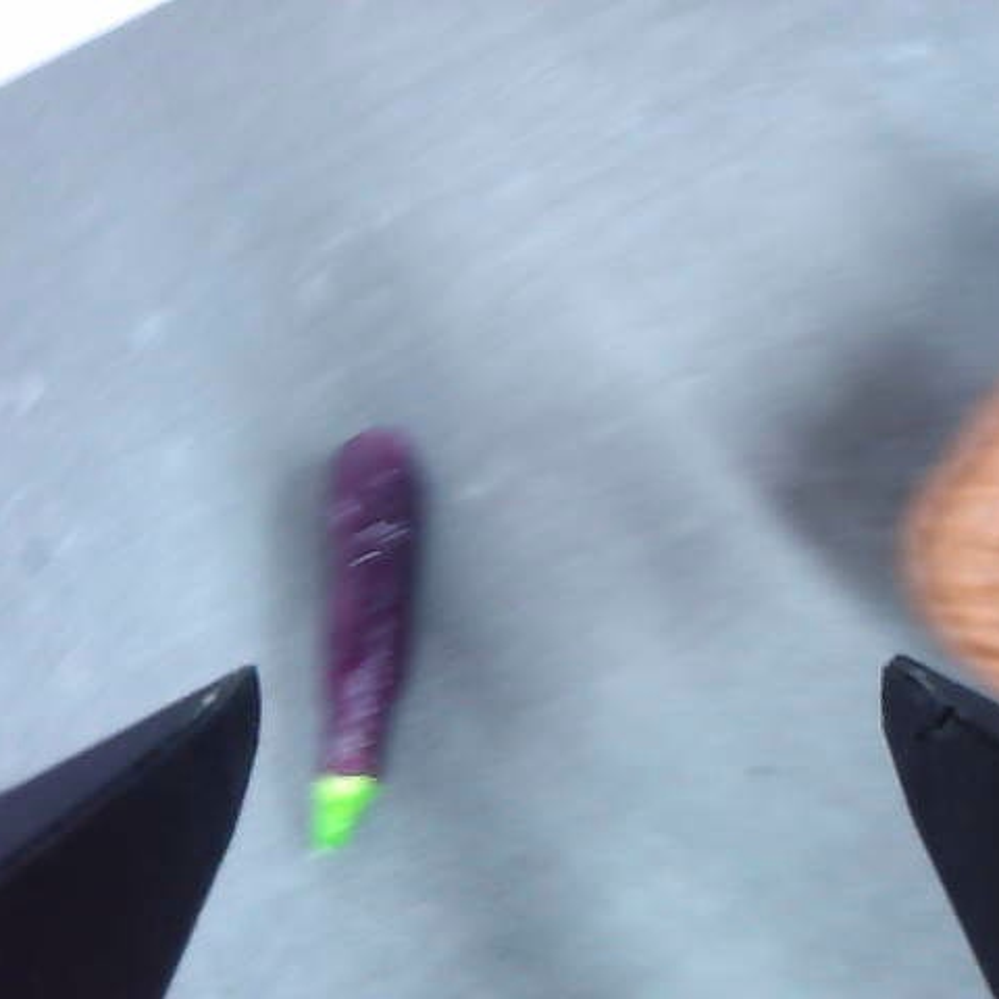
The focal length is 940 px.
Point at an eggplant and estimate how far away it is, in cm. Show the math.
Pixel: (367, 604)
Edge pixels: (357, 823), (379, 430)
Span in the image = √((379 − 357)² + (823 − 430)²) = 394 px
True span ≈ 17.2 cm
Depth = focal length × true span ÷ span in the image = 940 × 17.2 ÷ 394 = 41.0 cm
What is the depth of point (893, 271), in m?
0.451
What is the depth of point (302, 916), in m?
0.375
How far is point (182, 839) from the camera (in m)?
0.105
